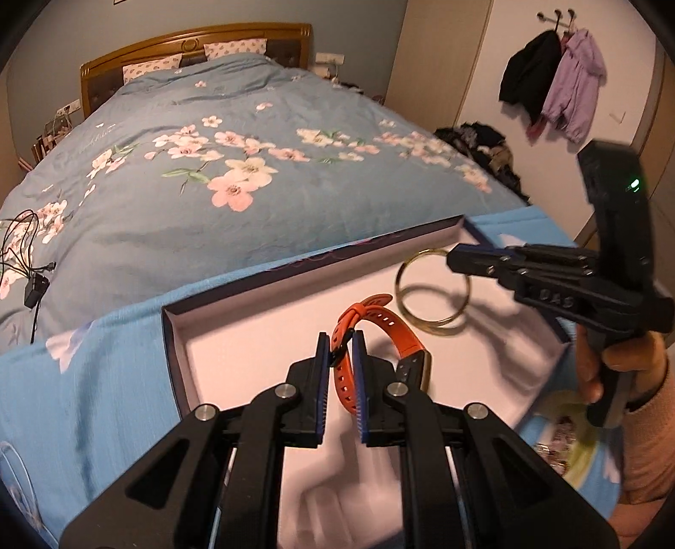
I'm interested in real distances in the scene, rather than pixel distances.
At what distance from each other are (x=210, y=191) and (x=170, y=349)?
287mm

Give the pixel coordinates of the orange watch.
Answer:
(381,333)

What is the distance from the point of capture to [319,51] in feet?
5.097

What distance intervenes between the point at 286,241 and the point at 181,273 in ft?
0.484

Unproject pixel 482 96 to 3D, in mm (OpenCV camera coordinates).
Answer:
(992, -1212, 1278)

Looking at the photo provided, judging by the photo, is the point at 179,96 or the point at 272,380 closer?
the point at 272,380

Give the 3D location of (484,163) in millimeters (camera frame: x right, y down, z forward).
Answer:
(850, -643, 1250)

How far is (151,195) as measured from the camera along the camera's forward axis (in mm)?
314

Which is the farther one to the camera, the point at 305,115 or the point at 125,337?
the point at 305,115

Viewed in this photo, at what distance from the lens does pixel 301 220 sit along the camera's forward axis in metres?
0.367

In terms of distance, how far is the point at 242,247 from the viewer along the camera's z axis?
0.324 m

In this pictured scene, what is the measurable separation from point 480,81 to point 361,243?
6.289 ft

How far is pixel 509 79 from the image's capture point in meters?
0.960

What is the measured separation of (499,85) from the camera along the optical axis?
1.124 metres

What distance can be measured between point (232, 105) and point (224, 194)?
692 millimetres

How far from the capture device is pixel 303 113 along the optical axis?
782 mm

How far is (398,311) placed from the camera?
206mm
